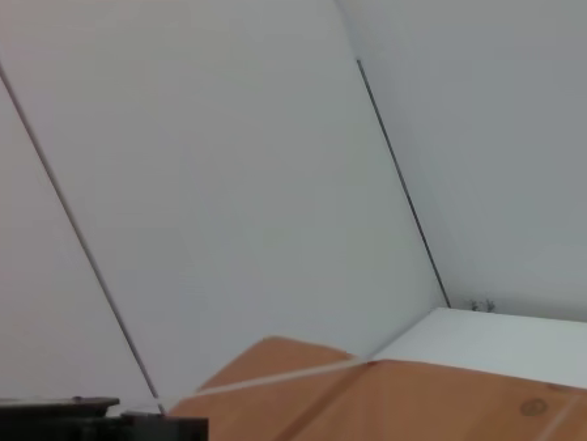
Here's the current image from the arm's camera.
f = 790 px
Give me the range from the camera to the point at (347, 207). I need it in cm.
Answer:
The camera is separated from the point at (347, 207) by 106 cm.
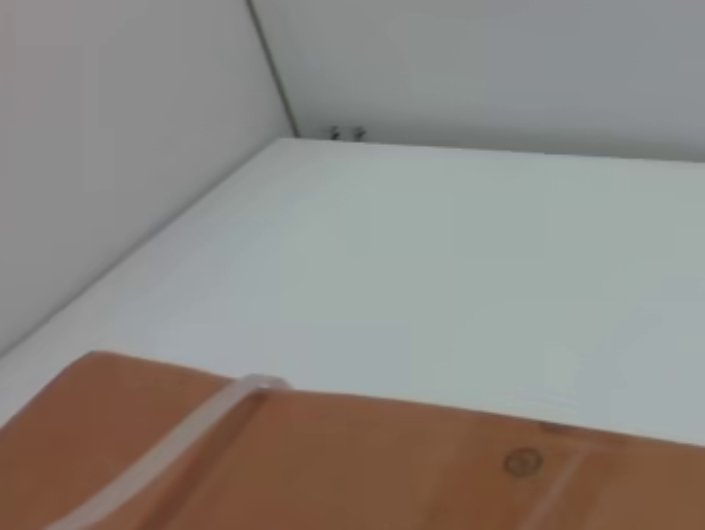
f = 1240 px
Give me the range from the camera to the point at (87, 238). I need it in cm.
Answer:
The camera is separated from the point at (87, 238) by 97 cm.
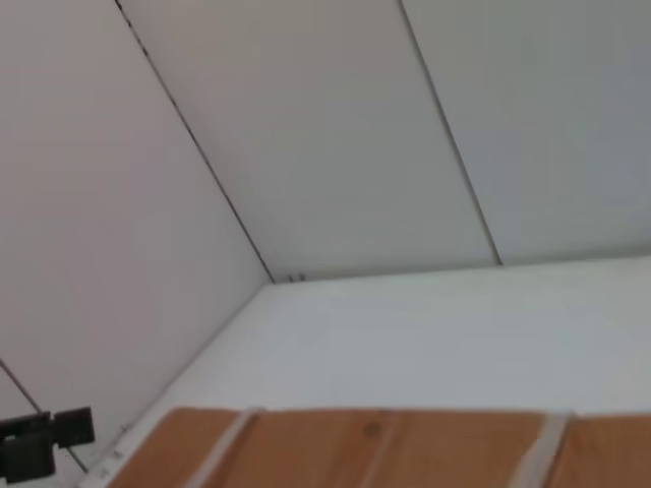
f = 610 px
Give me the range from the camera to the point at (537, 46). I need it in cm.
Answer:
The camera is separated from the point at (537, 46) by 62 cm.
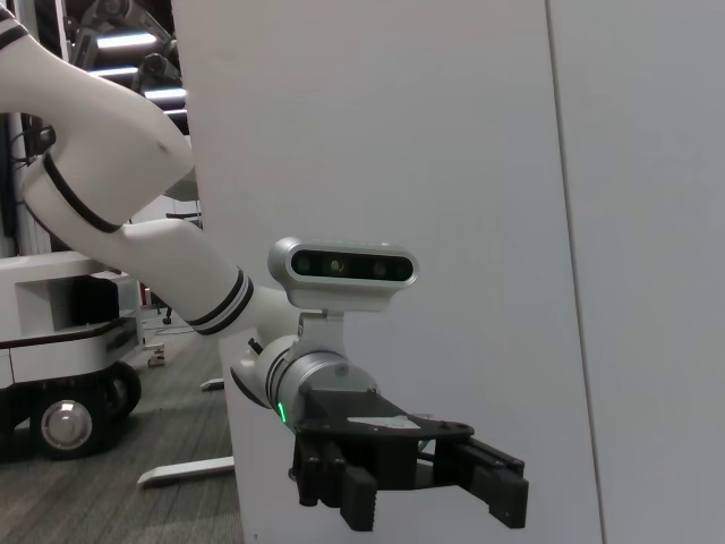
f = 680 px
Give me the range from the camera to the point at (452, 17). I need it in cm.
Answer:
The camera is separated from the point at (452, 17) by 82 cm.
